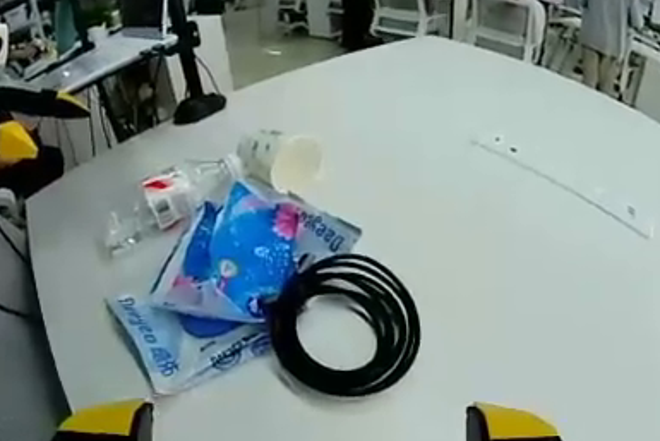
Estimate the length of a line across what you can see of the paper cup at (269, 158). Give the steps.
Physical size ≈ 9.6 cm
Edge pixels: (238, 153), (319, 168)
Size in pixels = sqrt((319 - 238)^2 + (168 - 153)^2) = 82 px
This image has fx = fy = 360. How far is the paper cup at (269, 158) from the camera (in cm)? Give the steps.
Distance from the camera = focal length * physical size / size in pixels = 360 * 9.6 / 82 = 42.1 cm
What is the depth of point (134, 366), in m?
0.262
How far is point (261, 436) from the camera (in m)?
0.217
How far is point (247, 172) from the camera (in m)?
0.399
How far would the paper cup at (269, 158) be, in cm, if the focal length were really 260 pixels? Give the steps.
Distance from the camera = focal length * physical size / size in pixels = 260 * 9.6 / 82 = 30.4 cm
